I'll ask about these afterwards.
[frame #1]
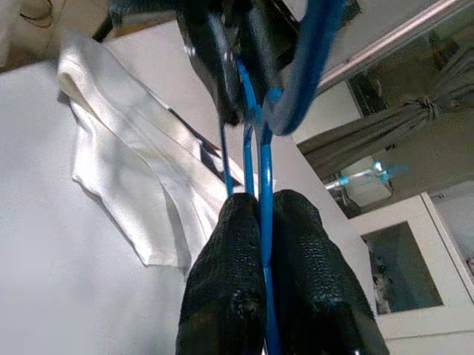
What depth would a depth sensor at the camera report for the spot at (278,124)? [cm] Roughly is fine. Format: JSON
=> {"result_cm": 6}
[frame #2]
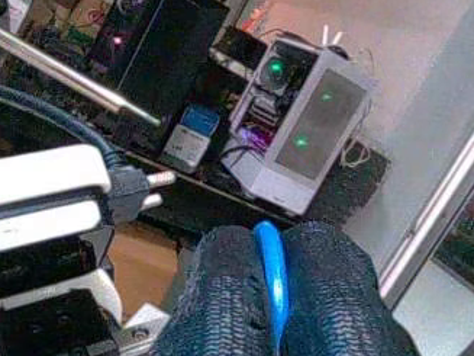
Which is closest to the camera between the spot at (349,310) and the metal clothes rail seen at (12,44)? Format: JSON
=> {"result": "spot at (349,310)"}
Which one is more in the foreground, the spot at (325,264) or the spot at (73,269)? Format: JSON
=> {"result": "spot at (325,264)"}
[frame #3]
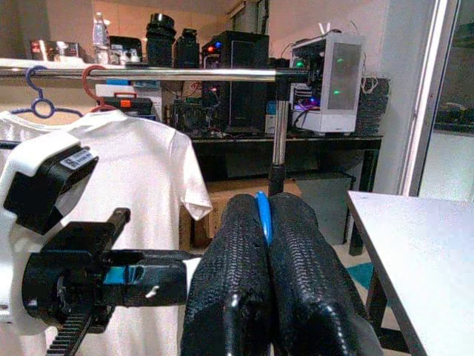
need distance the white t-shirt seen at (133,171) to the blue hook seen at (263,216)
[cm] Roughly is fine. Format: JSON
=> {"result_cm": 66}
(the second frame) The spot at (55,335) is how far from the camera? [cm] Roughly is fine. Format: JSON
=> {"result_cm": 20}
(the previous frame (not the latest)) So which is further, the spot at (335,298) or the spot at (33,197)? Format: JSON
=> {"result": "spot at (33,197)"}
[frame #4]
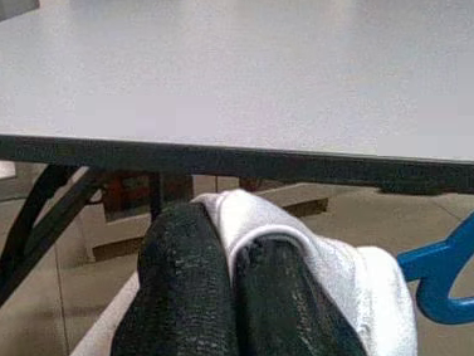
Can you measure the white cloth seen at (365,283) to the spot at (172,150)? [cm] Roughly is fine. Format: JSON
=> {"result_cm": 17}
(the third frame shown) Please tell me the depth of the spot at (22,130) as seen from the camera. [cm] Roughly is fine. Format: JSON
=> {"result_cm": 63}
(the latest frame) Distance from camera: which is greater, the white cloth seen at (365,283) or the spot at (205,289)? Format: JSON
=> {"result": "white cloth seen at (365,283)"}
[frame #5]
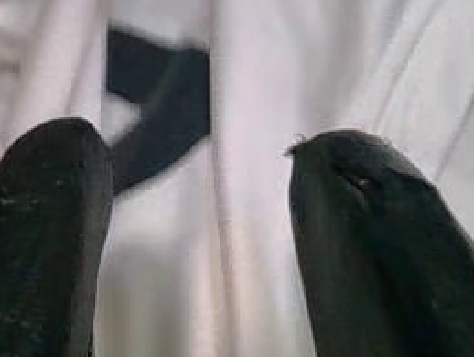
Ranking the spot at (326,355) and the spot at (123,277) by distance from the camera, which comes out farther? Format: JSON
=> {"result": "spot at (123,277)"}
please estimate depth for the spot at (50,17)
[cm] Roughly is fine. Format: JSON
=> {"result_cm": 25}
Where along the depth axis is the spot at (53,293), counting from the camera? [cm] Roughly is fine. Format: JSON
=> {"result_cm": 7}
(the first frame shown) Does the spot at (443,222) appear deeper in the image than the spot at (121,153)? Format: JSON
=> {"result": true}
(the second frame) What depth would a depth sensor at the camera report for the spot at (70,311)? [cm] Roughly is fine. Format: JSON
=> {"result_cm": 21}
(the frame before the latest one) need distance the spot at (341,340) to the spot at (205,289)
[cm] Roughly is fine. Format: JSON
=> {"result_cm": 2}
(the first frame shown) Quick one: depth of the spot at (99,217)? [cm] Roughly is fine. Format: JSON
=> {"result_cm": 24}
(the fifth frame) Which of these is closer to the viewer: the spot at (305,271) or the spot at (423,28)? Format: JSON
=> {"result": "spot at (305,271)"}
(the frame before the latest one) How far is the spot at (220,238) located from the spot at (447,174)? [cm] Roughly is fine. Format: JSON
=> {"result_cm": 18}
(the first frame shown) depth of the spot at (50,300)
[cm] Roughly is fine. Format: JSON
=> {"result_cm": 19}
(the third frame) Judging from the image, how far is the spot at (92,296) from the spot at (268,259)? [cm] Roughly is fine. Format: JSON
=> {"result_cm": 14}
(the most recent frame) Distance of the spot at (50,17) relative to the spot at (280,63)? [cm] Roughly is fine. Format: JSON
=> {"result_cm": 10}
